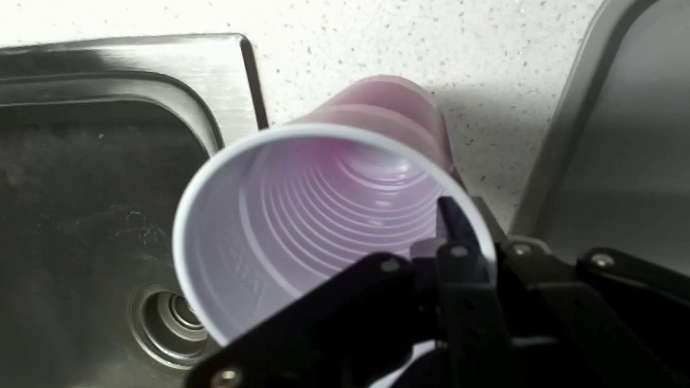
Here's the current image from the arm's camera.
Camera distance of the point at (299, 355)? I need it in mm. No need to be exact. 94 millimetres or so.
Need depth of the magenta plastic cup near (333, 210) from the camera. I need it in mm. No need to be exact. It's 217 millimetres away.
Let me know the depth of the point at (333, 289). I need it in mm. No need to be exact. Looks like 113 millimetres.
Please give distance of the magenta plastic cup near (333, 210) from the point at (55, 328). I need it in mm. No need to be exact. About 563 millimetres, straight-line.
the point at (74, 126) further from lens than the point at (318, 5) Yes.
